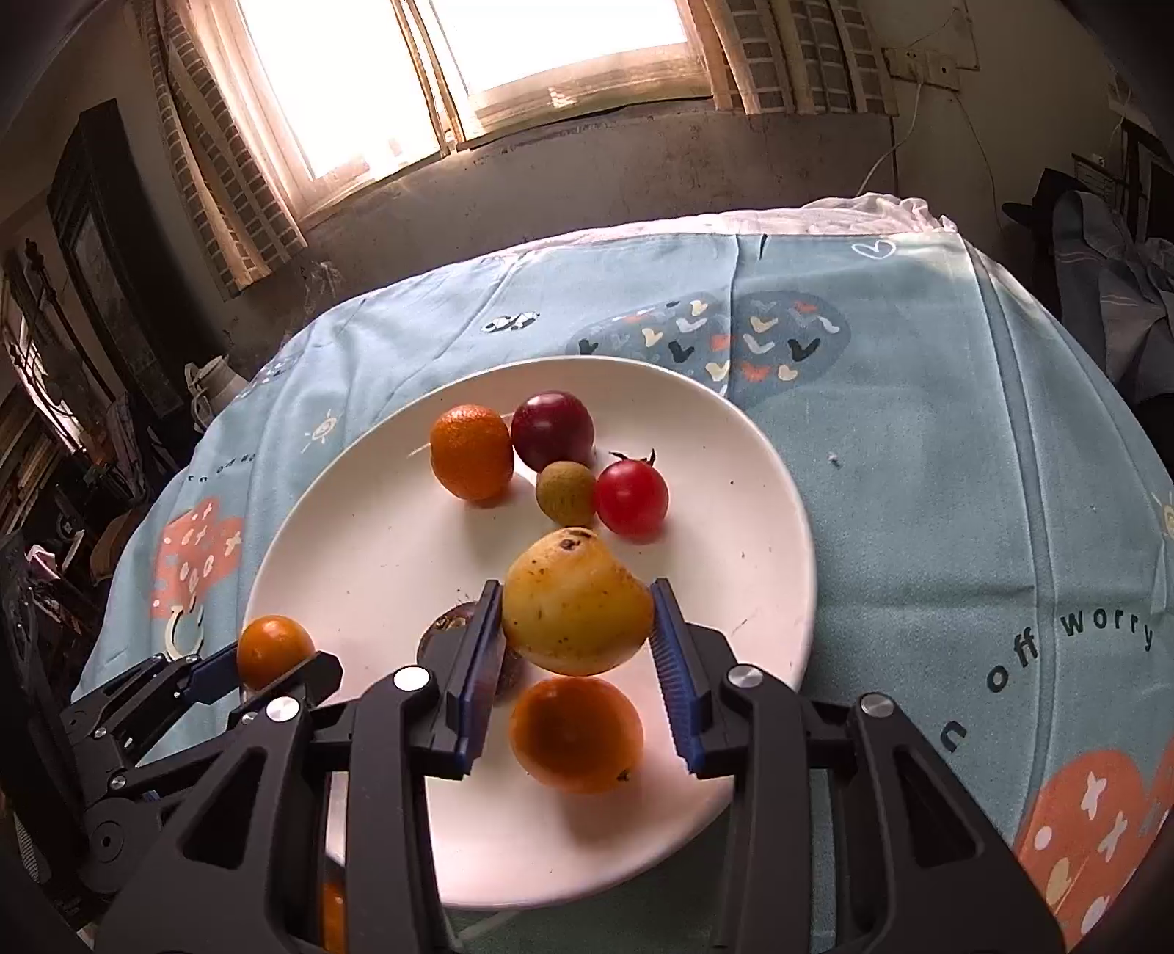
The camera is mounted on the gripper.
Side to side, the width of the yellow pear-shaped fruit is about 37 mm.
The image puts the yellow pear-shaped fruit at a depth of 99 mm.
